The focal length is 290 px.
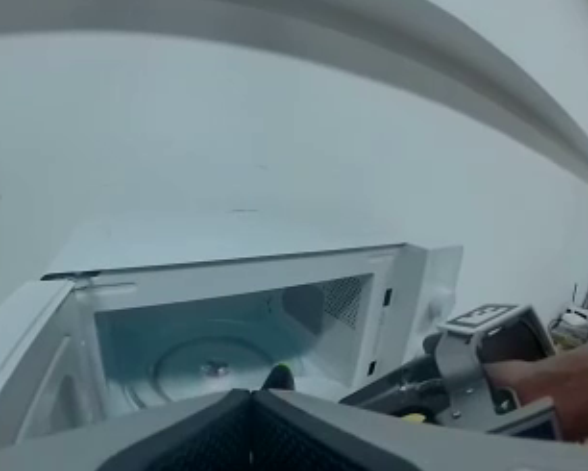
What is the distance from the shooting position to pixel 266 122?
592 mm

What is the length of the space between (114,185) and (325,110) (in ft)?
1.595

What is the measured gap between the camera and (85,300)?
0.528 ft

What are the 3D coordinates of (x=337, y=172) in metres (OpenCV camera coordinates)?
(0.104, -0.151, 0.688)

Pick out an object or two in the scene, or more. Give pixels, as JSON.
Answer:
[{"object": "glass turntable", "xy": [210, 364]}]

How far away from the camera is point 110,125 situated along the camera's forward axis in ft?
1.493

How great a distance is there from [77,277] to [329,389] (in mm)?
344

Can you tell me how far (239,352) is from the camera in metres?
0.430

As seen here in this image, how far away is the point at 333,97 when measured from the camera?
65.9cm

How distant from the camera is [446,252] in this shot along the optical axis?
0.346 meters

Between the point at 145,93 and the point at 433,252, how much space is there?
54.6 centimetres

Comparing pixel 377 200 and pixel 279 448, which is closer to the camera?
pixel 279 448

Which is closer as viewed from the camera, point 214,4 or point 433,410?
point 433,410

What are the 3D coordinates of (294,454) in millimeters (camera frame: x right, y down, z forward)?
(2, 67, 75)

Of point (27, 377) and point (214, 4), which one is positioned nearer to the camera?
point (27, 377)

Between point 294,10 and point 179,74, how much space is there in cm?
31.6

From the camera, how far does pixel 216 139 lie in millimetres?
550

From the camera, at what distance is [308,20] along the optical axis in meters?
0.602
